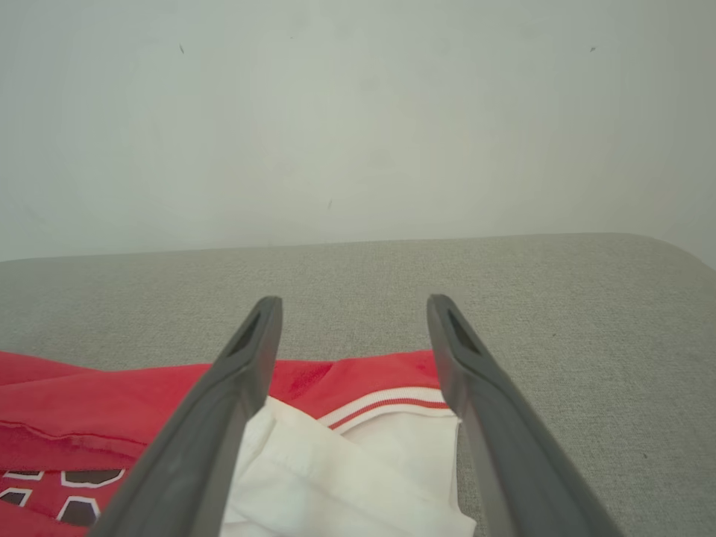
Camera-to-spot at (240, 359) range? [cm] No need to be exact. 9 cm
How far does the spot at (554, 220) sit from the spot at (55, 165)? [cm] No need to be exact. 82 cm
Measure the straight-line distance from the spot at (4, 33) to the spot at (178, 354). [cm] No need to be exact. 61 cm
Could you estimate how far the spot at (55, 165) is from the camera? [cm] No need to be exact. 61 cm
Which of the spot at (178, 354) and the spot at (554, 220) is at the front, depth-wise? the spot at (178, 354)
